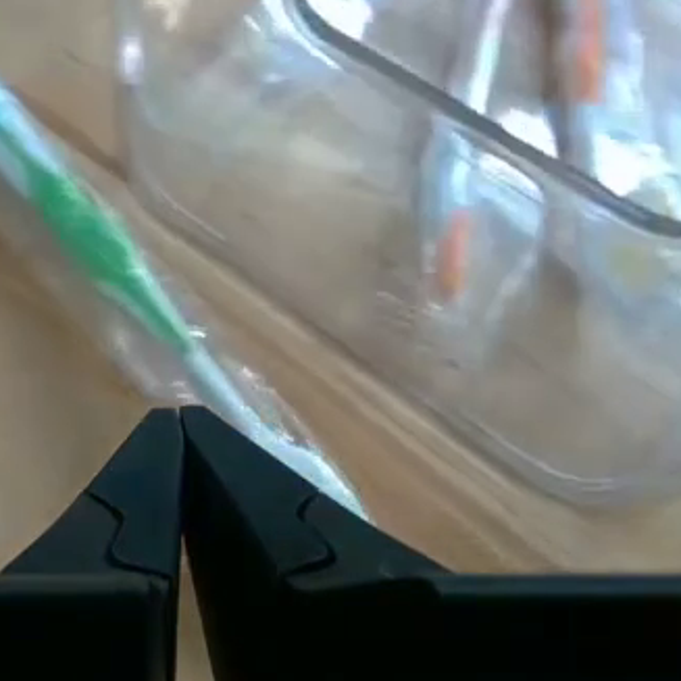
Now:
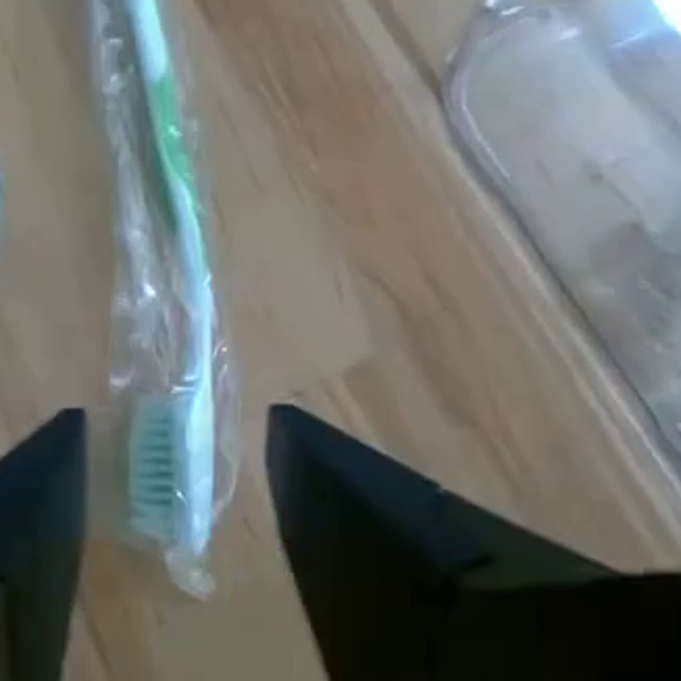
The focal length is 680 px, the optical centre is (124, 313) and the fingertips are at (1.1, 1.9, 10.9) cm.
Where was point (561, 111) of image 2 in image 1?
[242, 159]
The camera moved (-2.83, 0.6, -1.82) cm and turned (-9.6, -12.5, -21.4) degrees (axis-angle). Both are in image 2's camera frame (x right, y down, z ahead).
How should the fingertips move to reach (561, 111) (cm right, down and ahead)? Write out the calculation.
In image 1: (242, 159)
Lens distortion: small
Corrected for the turn = (242, 159) rotated by (9.6, 12.5, 21.4) degrees = (490, 111)
Disparity in x = 490 - 561 = -71 px
Pixels from centre = 490 - 124 = 366 px
Depth = (focal length * move right - pixels from centre * move ahead) / disparity = (680 * (-2.83) - 366 * (-1.82)) / (-71) = (-1924.4 - (-666.12)) / (-71) = -1258.28 / (-71) = 17.7 cm
Right of the camera = (x - centre x) * depth / focal length = (561 - 124) * 17.7 / 680 = 11.4 cm
Down from the camera = (y - centre y) * depth / focal length = (111 - 313) * 17.7 / 680 = -5.3 cm
From the fingertips = (right, down, depth) - fingertips = (11.4, -5.3, 17.7) - (1.1, 1.9, 10.9) = (10.3, -7.2, 6.8) cm
Between the fingers? no
